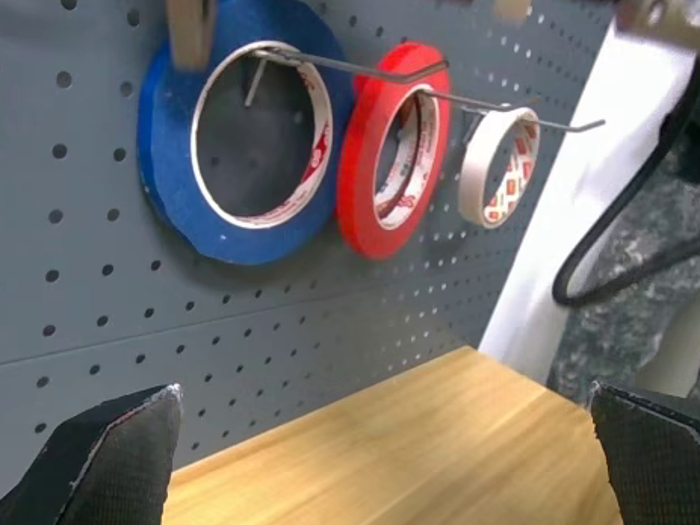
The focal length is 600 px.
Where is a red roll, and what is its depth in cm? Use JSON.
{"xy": [374, 230], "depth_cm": 35.2}
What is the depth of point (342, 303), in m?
0.418
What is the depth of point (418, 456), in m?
0.448
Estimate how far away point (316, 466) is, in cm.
40.7
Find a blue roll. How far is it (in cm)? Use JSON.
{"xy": [253, 17], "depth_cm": 23.6}
